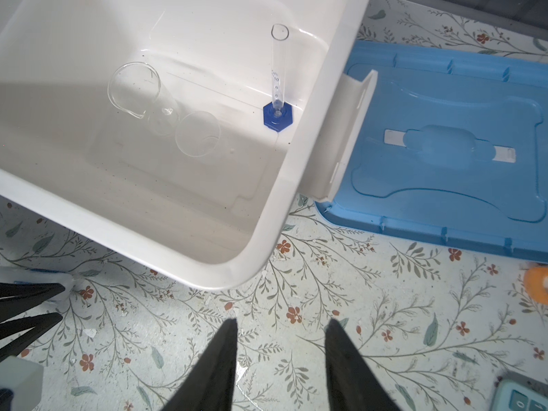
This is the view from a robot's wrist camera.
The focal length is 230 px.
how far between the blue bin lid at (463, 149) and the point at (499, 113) Around 7 cm.
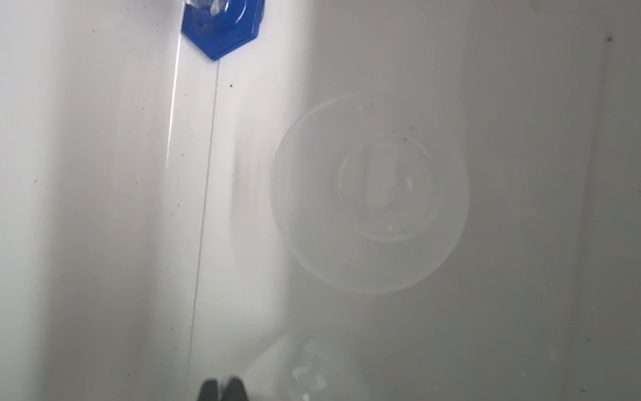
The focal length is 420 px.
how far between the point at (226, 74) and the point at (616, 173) Around 14 cm.
